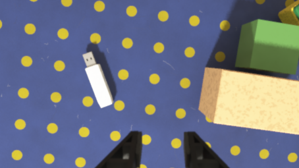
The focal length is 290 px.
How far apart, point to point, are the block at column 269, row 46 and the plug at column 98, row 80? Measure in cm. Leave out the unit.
14.5
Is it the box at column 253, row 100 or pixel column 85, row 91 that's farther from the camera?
pixel column 85, row 91
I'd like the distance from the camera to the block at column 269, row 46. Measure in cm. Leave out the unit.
22.9
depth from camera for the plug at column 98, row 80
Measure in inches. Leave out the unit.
10.1
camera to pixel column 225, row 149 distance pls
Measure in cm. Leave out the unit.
27.4
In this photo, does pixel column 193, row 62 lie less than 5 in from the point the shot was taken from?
no
